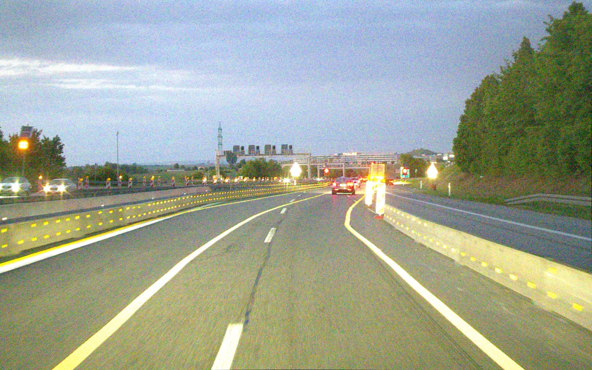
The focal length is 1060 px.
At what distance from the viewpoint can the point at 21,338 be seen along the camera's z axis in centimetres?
970

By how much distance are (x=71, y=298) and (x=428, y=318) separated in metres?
4.31

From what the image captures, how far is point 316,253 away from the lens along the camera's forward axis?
2019 centimetres

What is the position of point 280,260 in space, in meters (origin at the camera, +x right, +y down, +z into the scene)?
(-0.23, 1.38, 18.48)

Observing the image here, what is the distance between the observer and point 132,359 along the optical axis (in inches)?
340

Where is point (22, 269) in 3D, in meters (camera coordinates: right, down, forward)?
(-4.18, 1.35, 16.26)

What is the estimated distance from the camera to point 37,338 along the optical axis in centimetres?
966

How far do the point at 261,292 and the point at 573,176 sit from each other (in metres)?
52.1

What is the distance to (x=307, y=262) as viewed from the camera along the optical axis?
1820cm

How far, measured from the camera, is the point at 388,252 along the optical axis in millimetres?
20726

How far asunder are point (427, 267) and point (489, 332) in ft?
23.2

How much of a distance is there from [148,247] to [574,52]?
47182mm

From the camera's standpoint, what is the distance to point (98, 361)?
8532 mm

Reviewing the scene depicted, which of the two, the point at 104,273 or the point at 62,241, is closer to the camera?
the point at 104,273

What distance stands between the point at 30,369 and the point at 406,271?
9262mm

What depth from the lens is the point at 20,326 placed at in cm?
1039

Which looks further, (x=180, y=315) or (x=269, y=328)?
(x=180, y=315)

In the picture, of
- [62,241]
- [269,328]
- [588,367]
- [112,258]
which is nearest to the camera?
[588,367]

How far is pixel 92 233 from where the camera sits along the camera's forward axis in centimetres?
2500

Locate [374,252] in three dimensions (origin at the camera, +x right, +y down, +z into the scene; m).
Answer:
(1.58, 1.39, 20.77)

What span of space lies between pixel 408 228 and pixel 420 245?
6.23 m

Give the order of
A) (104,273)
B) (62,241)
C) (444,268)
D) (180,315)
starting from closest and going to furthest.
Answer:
(180,315) < (104,273) < (444,268) < (62,241)
